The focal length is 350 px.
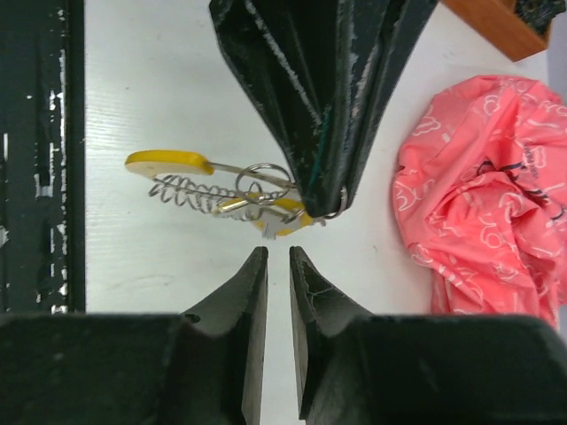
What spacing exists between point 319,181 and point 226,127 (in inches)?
9.51

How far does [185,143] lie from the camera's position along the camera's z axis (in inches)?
12.81

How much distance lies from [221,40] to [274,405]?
348mm

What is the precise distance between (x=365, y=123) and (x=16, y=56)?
299 mm

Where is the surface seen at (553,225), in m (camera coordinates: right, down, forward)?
(0.314, 0.014, 0.398)

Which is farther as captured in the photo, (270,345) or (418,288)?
(418,288)

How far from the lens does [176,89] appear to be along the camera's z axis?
1.061 feet

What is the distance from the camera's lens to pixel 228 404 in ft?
0.204

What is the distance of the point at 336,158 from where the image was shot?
0.114 metres

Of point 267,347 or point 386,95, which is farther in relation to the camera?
point 267,347

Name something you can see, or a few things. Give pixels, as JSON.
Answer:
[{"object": "keyring", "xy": [188, 193]}]

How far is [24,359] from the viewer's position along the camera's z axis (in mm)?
32

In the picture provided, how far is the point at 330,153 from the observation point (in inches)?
4.49

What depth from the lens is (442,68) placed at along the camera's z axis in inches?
18.88

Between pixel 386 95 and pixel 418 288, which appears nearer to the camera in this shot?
pixel 386 95

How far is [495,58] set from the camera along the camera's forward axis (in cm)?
53.2

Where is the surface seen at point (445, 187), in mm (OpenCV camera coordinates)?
(180, -29, 384)

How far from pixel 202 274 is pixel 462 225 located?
0.313m
